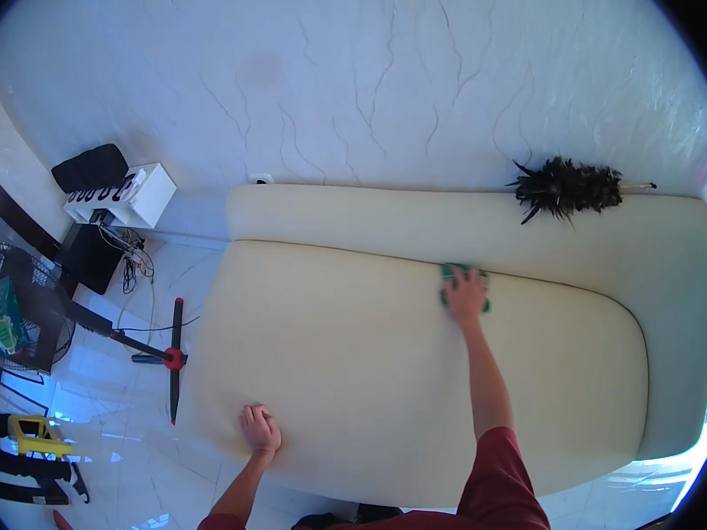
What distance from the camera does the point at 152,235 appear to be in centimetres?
124.1

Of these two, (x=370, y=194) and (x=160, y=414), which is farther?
(x=160, y=414)

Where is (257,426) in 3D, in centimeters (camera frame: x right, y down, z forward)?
(-20.5, 35.6, 49.3)

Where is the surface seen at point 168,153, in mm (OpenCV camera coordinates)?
(-623, -388, 707)

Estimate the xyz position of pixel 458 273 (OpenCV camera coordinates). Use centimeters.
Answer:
(26.1, 2.0, 64.2)

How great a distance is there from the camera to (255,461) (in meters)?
0.446

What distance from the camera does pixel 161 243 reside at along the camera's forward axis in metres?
1.260

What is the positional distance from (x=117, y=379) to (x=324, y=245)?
1.260 m

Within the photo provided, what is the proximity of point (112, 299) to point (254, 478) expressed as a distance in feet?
4.707

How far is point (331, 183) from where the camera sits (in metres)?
0.772

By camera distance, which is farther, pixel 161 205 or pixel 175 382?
pixel 175 382

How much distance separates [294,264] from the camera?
2.548 ft

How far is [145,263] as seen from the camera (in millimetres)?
1177

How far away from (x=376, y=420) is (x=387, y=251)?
1.458 feet

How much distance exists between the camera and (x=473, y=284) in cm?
60.8

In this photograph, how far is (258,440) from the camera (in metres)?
0.485

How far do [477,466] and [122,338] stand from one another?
1.052 m

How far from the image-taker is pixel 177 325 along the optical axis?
104.1 centimetres

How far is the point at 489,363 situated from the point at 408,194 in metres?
0.484

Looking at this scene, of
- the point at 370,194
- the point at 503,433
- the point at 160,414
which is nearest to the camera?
the point at 503,433

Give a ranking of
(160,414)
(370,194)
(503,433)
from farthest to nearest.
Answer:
(160,414)
(370,194)
(503,433)

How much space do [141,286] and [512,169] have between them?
67.19 inches
